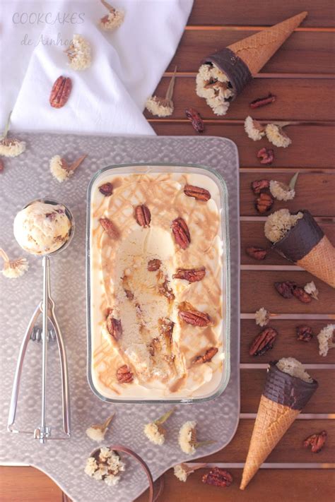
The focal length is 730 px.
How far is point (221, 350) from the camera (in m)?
0.637
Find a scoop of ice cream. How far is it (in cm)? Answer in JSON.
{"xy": [42, 227], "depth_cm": 63.7}
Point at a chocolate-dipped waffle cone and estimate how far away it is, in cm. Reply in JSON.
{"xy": [275, 416], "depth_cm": 66.1}
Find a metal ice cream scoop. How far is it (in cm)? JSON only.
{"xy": [45, 339], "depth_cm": 65.4}
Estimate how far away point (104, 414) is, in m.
0.686
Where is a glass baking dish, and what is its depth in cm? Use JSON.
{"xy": [99, 294], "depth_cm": 62.7}
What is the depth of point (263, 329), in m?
0.694
